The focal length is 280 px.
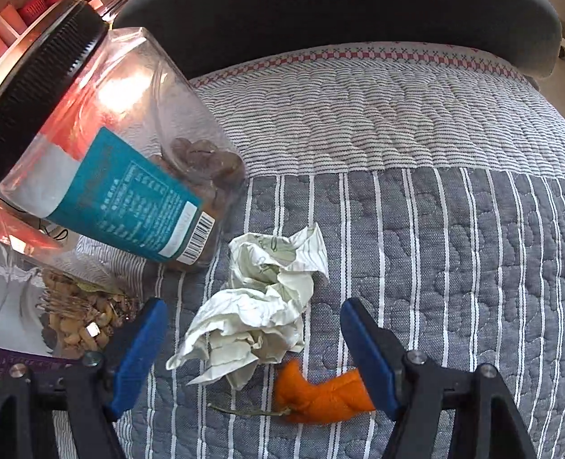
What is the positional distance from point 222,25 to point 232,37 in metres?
0.015

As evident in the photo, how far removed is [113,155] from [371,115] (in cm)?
17.5

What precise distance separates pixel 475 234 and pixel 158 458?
0.858 ft

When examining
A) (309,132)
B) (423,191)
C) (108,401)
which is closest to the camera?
(108,401)

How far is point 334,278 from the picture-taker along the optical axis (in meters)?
0.155

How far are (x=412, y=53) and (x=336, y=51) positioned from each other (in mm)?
73

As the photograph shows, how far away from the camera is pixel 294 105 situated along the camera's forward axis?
0.208 m

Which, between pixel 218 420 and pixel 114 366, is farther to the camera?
pixel 218 420

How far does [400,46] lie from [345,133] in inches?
4.71

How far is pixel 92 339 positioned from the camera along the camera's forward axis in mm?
153

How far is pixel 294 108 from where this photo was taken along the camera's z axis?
0.207 meters

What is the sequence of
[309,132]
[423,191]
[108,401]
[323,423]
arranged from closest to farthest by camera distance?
[108,401] < [323,423] < [423,191] < [309,132]

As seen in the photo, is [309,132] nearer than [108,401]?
No

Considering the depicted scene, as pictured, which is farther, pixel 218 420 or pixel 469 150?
pixel 469 150

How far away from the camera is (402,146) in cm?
17.5

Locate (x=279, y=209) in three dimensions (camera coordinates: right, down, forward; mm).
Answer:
(-2, -13, 179)

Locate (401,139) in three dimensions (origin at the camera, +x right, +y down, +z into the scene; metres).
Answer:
(0.086, -0.063, 0.177)

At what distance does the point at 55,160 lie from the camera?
0.255 ft

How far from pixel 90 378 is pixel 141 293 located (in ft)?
0.447

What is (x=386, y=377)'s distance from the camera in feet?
0.222

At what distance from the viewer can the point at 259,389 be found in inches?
5.63

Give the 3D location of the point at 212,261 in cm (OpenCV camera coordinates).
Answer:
(-4.6, 2.1, 17.8)

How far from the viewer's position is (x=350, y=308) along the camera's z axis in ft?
0.338
